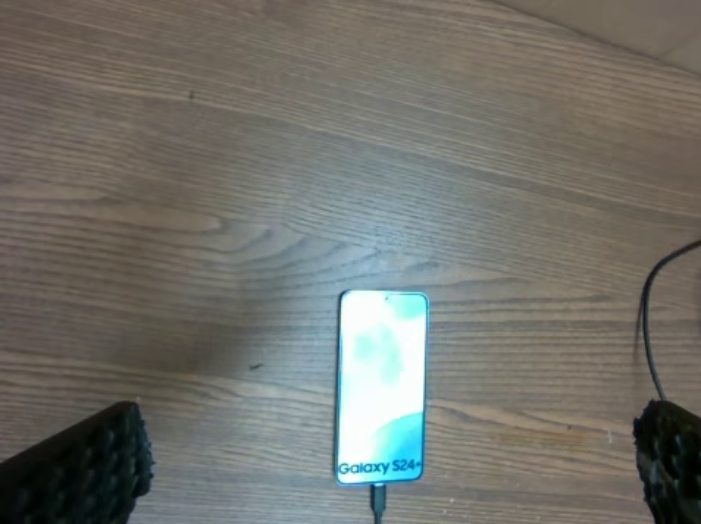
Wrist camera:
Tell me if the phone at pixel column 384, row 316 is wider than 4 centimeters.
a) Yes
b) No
a
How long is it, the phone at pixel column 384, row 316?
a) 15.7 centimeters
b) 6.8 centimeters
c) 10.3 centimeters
a
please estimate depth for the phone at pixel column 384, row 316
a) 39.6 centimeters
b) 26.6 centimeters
a
